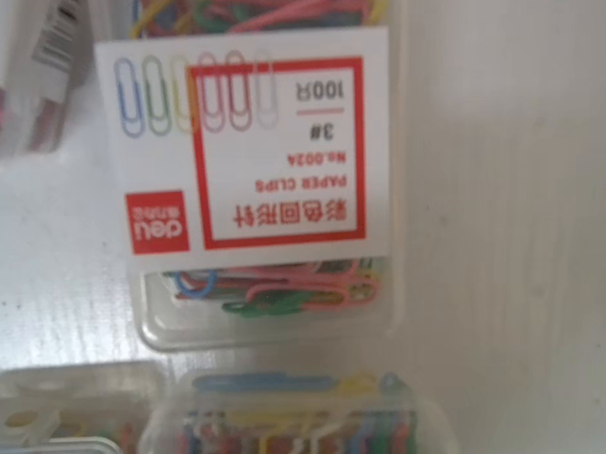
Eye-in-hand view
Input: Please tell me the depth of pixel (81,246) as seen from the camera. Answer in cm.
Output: 9.6 cm
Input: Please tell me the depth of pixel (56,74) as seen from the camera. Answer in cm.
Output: 8.1 cm
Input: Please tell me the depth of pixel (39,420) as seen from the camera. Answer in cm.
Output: 9.6 cm
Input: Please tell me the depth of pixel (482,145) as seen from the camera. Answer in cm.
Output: 10.1 cm
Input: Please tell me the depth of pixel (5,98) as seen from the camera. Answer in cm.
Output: 7.3 cm
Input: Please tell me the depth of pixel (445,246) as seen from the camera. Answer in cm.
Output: 10.4 cm
